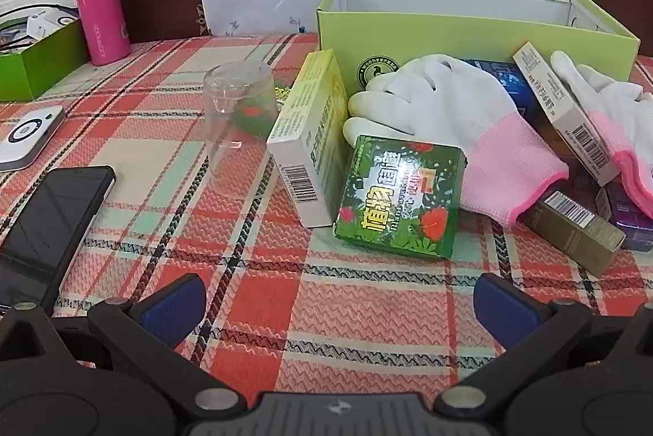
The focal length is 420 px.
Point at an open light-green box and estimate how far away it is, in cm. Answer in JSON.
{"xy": [475, 41], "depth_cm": 30.6}
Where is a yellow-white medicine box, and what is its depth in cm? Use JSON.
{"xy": [311, 131], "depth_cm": 23.6}
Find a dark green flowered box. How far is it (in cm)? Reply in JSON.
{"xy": [401, 199], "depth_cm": 22.6}
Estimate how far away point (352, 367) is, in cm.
17.9
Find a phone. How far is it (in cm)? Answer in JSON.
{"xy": [46, 233], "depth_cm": 24.0}
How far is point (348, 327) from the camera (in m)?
0.196
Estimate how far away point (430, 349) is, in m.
0.183
